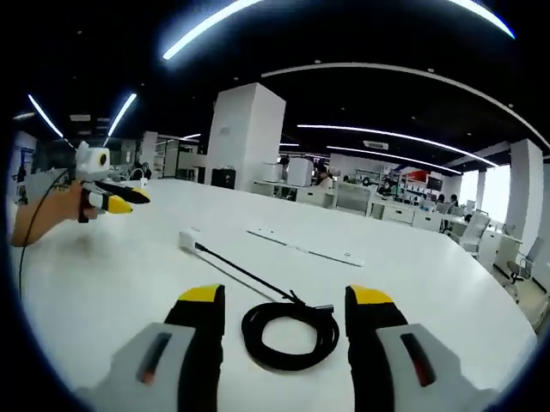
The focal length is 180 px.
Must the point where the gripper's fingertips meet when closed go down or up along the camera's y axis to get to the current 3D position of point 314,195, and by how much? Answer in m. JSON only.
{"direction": "up", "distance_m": 0.234}

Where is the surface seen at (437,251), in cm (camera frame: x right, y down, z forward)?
(51.5, 14.2, 43.8)

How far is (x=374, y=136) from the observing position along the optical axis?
4659 mm

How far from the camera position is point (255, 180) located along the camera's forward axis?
9.478ft

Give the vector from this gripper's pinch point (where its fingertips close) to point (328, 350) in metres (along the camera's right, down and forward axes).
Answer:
(0.029, 0.076, -0.001)

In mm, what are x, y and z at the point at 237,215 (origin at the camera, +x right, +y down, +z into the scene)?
(-163, 23, 610)

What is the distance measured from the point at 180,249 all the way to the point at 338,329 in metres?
0.302

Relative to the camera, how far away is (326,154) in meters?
5.164

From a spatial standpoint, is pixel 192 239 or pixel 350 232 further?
pixel 350 232

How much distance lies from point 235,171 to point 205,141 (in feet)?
4.160

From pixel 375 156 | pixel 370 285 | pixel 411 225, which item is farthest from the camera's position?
pixel 375 156

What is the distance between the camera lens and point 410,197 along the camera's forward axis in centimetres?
464.9

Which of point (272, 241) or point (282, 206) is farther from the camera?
point (282, 206)

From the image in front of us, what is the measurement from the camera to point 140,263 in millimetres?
220

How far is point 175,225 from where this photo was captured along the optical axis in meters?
0.419

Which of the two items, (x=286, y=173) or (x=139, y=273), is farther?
(x=286, y=173)

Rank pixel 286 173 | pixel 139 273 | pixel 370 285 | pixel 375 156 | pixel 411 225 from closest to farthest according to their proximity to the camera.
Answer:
1. pixel 139 273
2. pixel 370 285
3. pixel 411 225
4. pixel 286 173
5. pixel 375 156

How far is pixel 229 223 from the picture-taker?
508 mm

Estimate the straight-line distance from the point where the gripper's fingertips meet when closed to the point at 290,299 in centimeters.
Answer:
9.8

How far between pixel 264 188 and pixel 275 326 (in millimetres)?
2894

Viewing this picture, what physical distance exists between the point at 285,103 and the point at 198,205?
11.647 ft

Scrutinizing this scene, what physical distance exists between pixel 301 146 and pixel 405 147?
3321 millimetres

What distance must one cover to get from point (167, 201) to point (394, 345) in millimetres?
844

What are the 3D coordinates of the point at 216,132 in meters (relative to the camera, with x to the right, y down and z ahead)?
(-1.319, -1.468, 3.074)

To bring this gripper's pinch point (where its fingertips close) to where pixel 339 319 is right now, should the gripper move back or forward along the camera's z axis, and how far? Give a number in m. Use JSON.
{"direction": "forward", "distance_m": 0.057}

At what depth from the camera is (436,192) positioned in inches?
141.82

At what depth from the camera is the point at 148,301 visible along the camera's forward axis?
0.497 ft
